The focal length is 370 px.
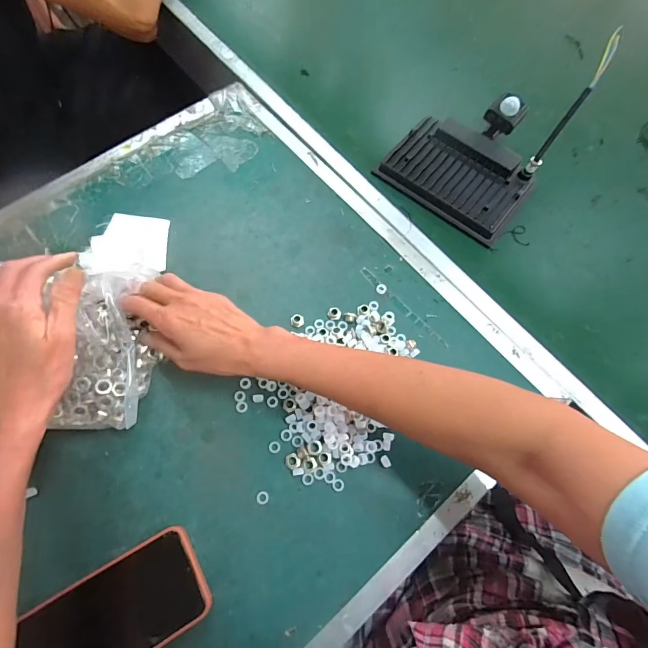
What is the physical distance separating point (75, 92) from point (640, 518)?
103.7cm

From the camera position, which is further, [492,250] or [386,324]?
[492,250]

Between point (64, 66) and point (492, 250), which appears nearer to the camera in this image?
point (492, 250)

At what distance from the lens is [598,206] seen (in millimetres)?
502

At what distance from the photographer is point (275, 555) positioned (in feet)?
1.104

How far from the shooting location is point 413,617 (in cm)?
36.8

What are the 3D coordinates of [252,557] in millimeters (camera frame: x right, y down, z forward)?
(-64, 211, 336)

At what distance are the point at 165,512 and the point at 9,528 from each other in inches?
4.77

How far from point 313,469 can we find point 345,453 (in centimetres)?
3.5

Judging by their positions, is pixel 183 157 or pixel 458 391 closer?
pixel 458 391

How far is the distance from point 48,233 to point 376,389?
44.9 centimetres

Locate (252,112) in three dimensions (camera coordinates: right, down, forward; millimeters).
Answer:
(-101, -301, 529)

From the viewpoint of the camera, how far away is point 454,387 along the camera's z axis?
0.265 meters

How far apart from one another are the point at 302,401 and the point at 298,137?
36.8cm

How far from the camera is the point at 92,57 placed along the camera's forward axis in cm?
74.5

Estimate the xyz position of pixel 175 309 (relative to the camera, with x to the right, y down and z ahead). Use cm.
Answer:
(-13.5, -1.3, 33.7)

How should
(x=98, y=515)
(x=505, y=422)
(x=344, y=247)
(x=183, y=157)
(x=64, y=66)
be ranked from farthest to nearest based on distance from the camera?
(x=64, y=66) > (x=183, y=157) > (x=344, y=247) > (x=98, y=515) > (x=505, y=422)

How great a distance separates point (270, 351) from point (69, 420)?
20.1 centimetres

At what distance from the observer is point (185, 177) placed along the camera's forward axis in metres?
0.489

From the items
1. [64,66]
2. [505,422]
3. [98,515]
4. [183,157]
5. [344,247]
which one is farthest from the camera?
[64,66]

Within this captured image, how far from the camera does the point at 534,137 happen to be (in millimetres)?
542

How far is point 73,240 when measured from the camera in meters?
0.457

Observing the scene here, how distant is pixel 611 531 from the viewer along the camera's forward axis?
0.190m
